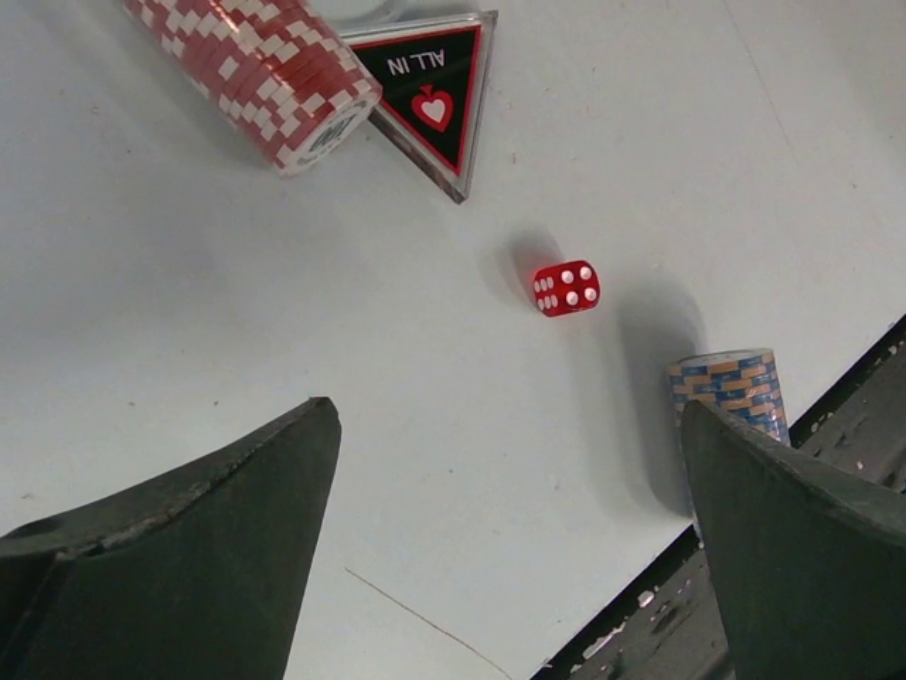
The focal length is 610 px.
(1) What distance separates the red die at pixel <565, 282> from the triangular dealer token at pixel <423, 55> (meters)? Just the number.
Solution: 0.091
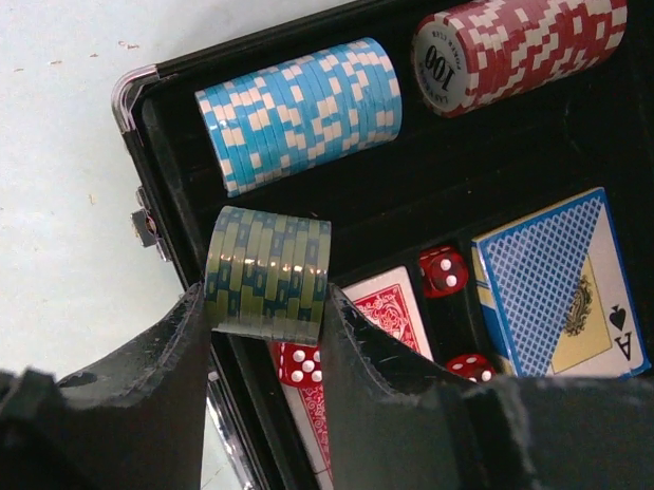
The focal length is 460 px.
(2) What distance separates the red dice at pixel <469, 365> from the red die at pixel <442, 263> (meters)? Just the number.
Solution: 0.051
